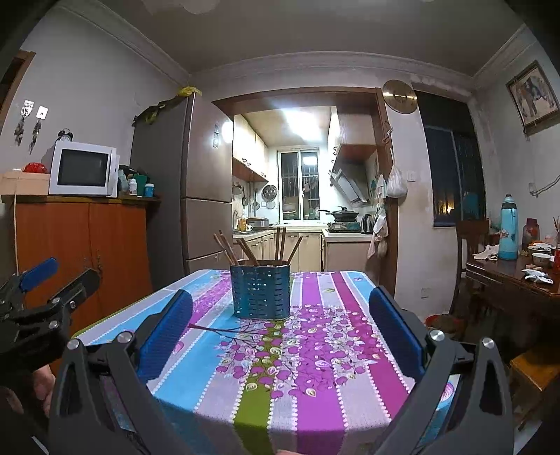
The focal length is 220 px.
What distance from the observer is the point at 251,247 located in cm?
229.6

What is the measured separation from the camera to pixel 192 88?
1093mm

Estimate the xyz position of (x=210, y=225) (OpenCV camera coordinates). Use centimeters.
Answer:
(-45.5, -3.8, 133.7)

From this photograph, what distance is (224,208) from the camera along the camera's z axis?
59.53 inches

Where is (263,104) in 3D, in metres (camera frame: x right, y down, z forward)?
(-0.165, -1.210, 1.788)

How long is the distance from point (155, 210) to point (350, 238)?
5.180 ft

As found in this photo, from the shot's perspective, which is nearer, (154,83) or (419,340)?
(419,340)

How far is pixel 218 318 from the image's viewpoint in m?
0.50

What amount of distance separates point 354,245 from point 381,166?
75.6 centimetres

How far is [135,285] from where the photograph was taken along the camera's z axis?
96.2cm

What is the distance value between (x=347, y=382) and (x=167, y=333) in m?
0.30

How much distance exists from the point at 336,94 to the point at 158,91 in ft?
5.27

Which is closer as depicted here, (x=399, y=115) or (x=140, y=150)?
(x=140, y=150)

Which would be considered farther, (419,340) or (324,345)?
(324,345)

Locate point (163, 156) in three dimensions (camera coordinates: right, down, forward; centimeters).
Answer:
(-73.1, -46.5, 114.2)

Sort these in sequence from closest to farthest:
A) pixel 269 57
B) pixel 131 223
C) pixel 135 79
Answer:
1. pixel 131 223
2. pixel 135 79
3. pixel 269 57

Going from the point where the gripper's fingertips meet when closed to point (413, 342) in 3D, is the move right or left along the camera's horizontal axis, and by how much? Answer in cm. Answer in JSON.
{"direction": "right", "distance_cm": 5.2}

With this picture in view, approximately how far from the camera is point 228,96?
1.71 meters

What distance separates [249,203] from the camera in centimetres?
380.2

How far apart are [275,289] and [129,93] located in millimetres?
1763

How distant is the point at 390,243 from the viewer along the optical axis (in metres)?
1.59

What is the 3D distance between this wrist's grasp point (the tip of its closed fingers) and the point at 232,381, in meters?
0.26

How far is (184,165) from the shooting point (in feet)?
3.58

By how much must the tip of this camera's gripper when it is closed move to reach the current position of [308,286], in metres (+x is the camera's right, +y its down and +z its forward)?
(0.099, 0.160, 0.624)

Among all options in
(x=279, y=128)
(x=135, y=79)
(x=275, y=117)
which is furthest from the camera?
(x=279, y=128)

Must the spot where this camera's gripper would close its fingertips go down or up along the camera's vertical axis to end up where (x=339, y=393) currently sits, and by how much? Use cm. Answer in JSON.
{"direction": "down", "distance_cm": 20.0}

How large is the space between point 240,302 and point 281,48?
207.7 cm
